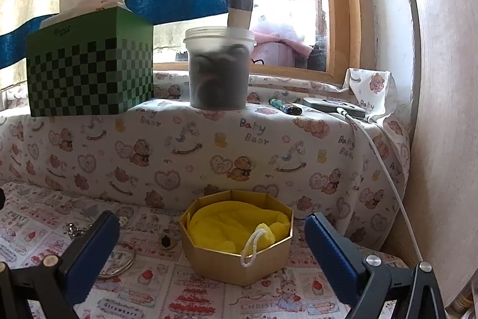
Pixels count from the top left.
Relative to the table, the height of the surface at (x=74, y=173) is 1.6 inches.
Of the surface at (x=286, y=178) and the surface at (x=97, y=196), the surface at (x=97, y=196) is lower.
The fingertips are 4.1 inches off the table.
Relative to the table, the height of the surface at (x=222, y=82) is 7.0 inches.
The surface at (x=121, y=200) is 0.0 inches above the table.
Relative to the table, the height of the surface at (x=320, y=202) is 1.1 inches.
